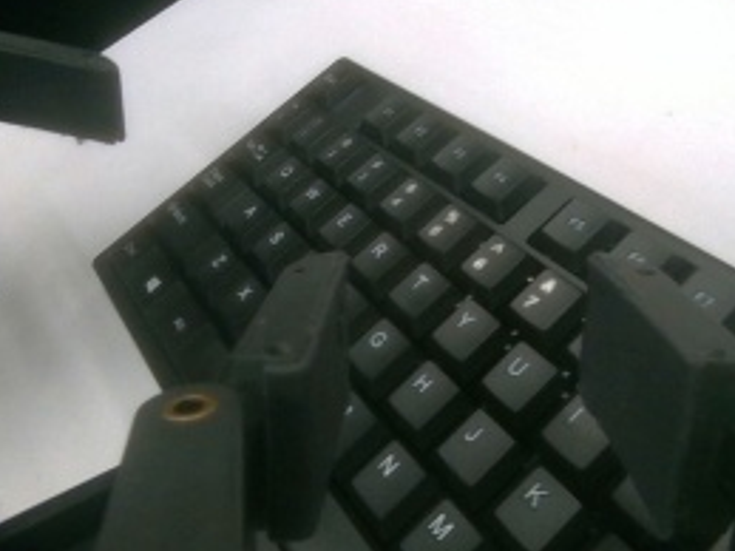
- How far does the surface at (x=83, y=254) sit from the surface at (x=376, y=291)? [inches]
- About 6.0 inches apart.
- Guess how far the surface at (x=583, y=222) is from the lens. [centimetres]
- Depth: 15.9 centimetres.
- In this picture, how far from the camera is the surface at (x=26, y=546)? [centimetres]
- Roughly 6.3 centimetres.
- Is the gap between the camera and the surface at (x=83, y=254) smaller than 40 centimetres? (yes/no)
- yes
